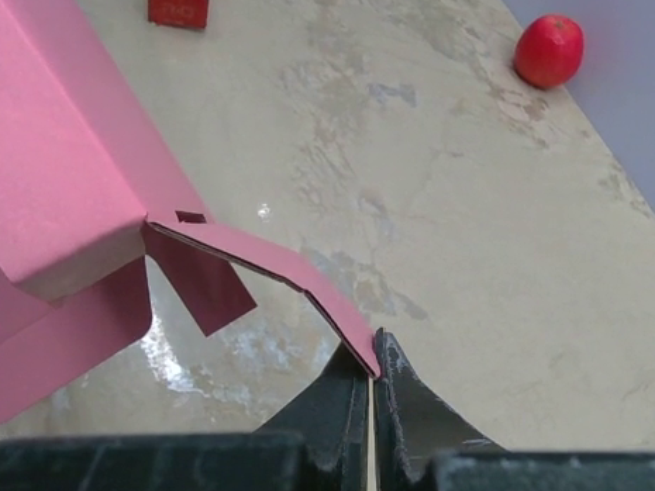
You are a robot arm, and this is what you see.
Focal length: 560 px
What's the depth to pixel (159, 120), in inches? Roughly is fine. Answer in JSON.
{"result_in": 18}
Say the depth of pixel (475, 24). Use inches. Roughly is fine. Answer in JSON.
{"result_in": 27}
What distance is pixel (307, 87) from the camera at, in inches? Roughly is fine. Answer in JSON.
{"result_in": 21}
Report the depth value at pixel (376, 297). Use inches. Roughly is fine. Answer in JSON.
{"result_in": 17}
